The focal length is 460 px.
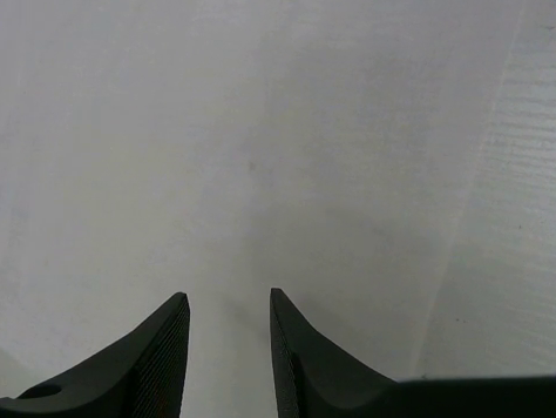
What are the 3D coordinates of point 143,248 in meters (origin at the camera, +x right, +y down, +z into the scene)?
(-0.064, 0.019, 0.216)

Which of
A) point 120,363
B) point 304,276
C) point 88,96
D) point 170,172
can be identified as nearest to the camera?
point 120,363

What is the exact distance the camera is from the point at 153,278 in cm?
21.3

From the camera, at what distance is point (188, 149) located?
20.7cm

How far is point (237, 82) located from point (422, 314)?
11.8 centimetres

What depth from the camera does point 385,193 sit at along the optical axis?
169 mm

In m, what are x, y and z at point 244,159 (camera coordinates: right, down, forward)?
(-0.014, -0.021, 0.194)

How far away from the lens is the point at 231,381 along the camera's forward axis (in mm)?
193

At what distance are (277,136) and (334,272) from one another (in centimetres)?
5.9

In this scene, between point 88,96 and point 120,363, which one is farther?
point 88,96

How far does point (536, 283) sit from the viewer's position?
148mm

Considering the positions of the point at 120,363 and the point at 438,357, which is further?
the point at 438,357

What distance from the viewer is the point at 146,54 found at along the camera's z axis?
220 millimetres

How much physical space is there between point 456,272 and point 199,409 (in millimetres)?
124

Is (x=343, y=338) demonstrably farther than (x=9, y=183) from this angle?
No

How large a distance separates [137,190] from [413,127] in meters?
0.13

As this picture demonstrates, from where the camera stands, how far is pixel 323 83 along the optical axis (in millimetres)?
181

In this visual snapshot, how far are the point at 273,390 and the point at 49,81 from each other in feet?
0.66

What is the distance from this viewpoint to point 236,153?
0.20 metres

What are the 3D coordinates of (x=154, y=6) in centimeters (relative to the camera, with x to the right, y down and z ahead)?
(-5.9, -9.5, 22.0)

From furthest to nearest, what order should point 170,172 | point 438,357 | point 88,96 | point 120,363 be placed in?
1. point 88,96
2. point 170,172
3. point 438,357
4. point 120,363

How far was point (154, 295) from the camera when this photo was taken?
0.697 feet
